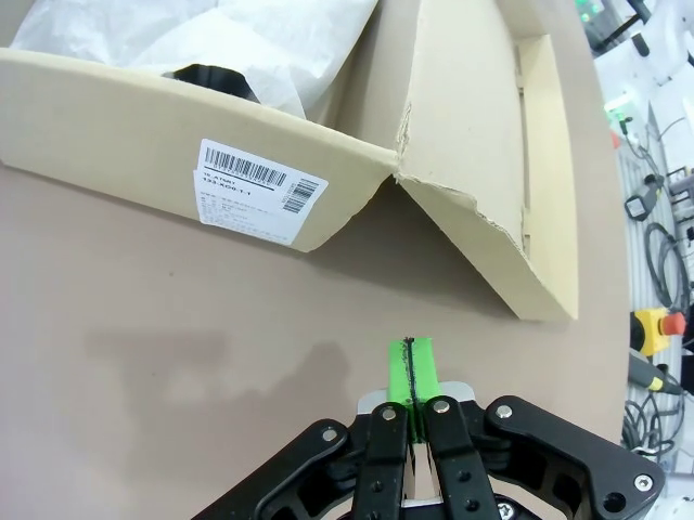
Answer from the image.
- Measure the straight-line distance from the glossy shoe at (211, 79) to the surface at (506, 125). Measure in m. Number only.
= 0.253
- Which one's further back, the surface at (486, 138) or the surface at (287, 62)?
= surface at (486, 138)
- Length of the straight line joining the surface at (486, 138) and the surface at (457, 480) in m? Number only.
= 0.212
- What's the z-distance of the glossy shoe at (211, 79) from the camera in m? Number only.
= 0.109
- What distance separates the surface at (506, 125) from the camera in m? Number only.
= 0.287
